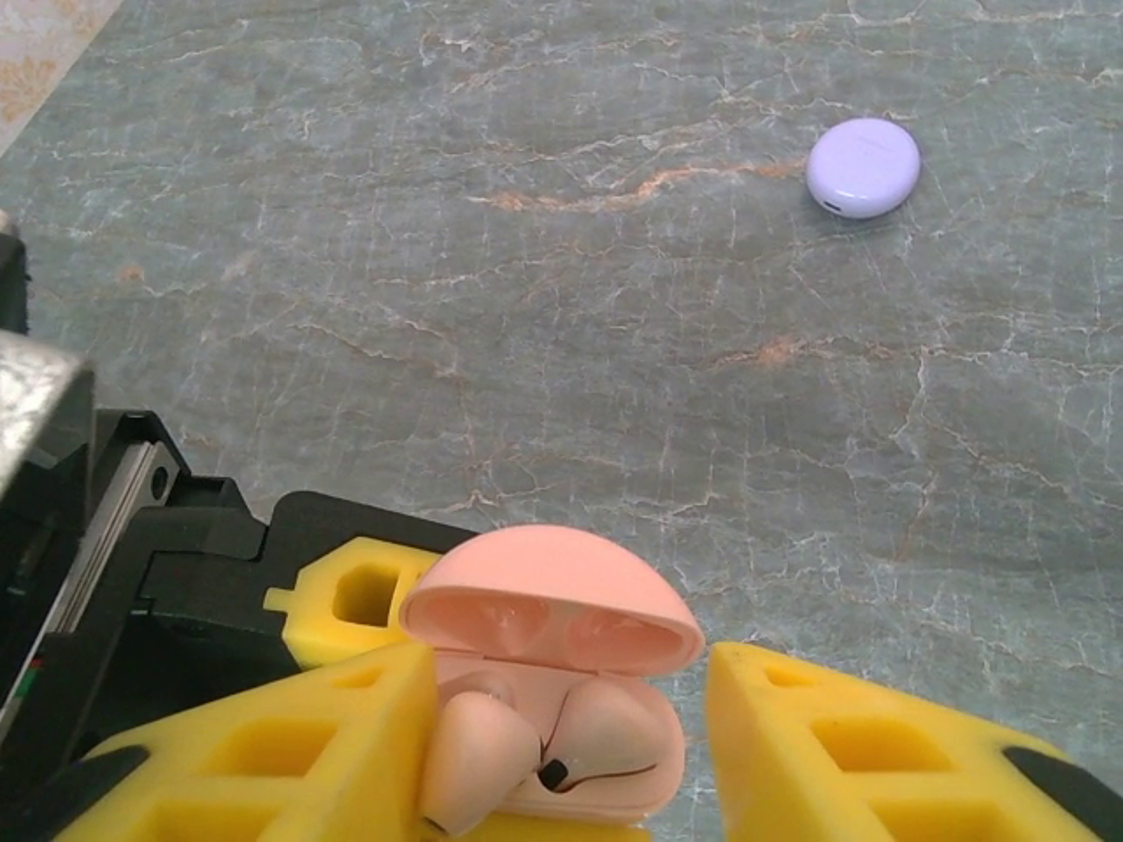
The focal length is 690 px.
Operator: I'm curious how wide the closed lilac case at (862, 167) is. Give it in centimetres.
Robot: 5 cm
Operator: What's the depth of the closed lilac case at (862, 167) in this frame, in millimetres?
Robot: 312 mm
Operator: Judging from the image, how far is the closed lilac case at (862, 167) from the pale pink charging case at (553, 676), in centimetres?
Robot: 29 cm
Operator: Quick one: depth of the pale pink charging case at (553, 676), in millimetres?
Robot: 108 mm
